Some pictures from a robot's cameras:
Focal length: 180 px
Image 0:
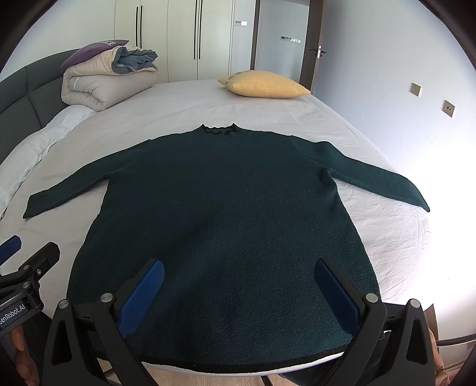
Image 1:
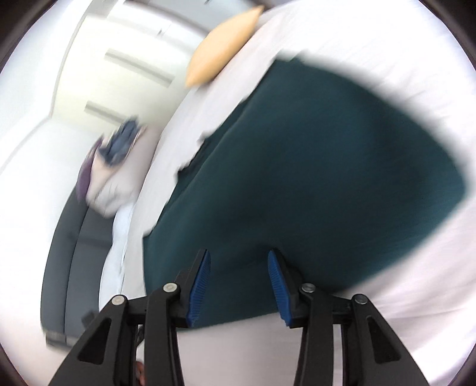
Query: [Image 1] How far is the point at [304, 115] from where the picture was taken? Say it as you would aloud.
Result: Fourteen centimetres.
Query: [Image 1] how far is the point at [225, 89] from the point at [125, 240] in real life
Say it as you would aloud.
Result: One hundred six centimetres.
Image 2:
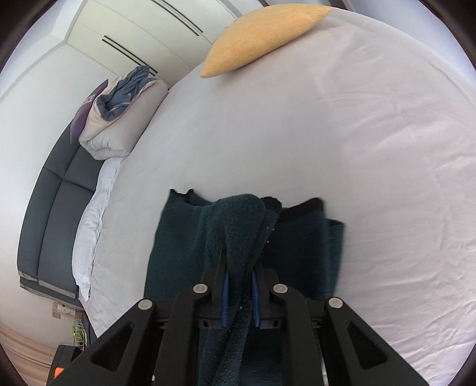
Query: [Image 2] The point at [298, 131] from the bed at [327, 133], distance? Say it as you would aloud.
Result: Four centimetres.
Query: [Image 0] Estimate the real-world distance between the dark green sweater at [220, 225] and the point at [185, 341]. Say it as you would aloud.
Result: Sixteen centimetres.
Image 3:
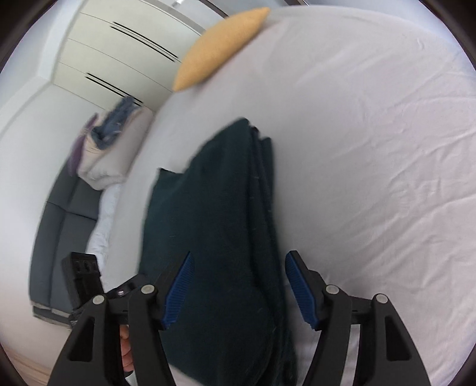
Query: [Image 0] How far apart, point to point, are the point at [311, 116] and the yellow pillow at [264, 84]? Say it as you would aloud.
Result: Twenty-six centimetres.
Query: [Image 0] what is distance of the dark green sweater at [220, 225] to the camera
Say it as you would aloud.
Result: Twenty-five centimetres.
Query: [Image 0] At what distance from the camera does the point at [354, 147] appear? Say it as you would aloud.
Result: Forty-six centimetres.
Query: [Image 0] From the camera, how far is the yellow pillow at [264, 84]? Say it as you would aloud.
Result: Sixty-nine centimetres.
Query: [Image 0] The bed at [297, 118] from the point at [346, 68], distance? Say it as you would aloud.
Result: One hundred fifty-three centimetres.
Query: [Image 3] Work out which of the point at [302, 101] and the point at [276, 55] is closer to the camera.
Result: The point at [302, 101].
